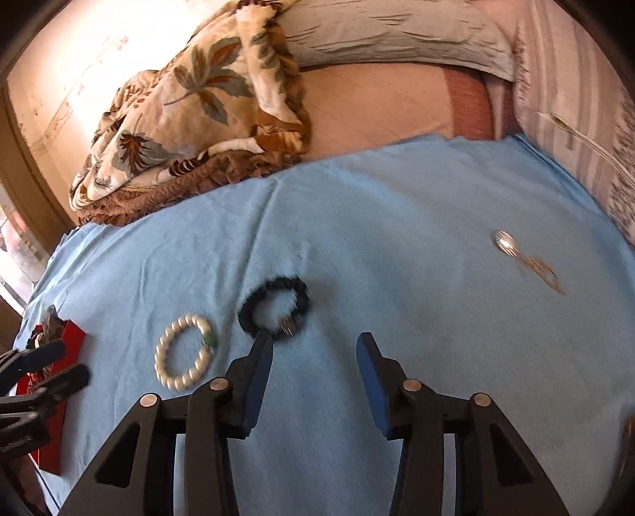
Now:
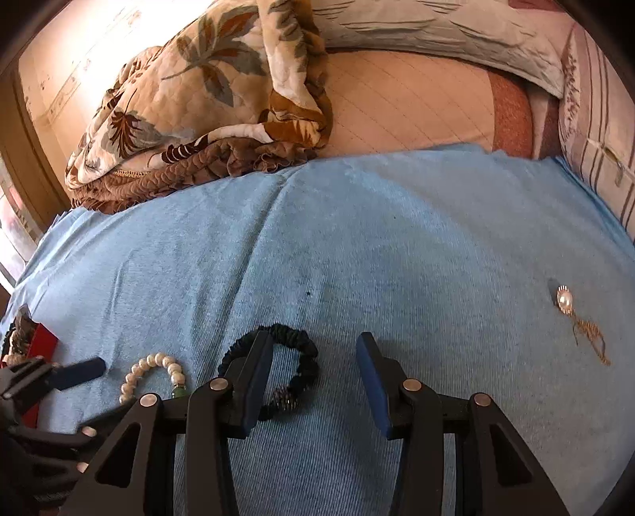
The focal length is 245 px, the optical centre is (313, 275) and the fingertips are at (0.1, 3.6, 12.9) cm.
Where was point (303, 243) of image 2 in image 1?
[295, 226]
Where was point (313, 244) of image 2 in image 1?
[303, 226]
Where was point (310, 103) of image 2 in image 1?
[291, 117]
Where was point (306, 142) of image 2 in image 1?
[290, 149]
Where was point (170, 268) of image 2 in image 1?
[191, 257]
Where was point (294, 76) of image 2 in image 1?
[276, 96]
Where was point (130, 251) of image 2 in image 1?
[151, 250]
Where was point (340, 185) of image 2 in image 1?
[322, 182]
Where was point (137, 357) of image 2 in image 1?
[169, 323]
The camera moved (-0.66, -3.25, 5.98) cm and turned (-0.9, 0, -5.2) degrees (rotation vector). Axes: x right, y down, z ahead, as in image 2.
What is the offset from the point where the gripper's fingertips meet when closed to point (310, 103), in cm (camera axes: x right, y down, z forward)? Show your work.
Same point in image 1: (291, 117)
Lens distortion: too large to triangulate
Depth by eye ≈ 24.1 cm
Right of the camera ≈ -0.3 cm
Down from the camera ≈ -20.7 cm
Offset = (right, down, depth) - fingertips = (-0.3, -20.7, 24.1) - (0.1, 3.6, 12.9) = (-0.4, -24.3, 11.2) cm
Between the fingers? no
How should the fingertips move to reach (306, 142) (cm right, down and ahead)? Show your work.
Same point in image 1: (290, 149)
Lens distortion: too large to triangulate
Depth by eye ≈ 28.3 cm
Right of the camera ≈ -0.9 cm
Down from the camera ≈ -17.2 cm
Offset = (right, down, depth) - fingertips = (-0.9, -17.2, 28.3) - (0.1, 3.6, 12.9) = (-1.0, -20.8, 15.4) cm
Between the fingers? no
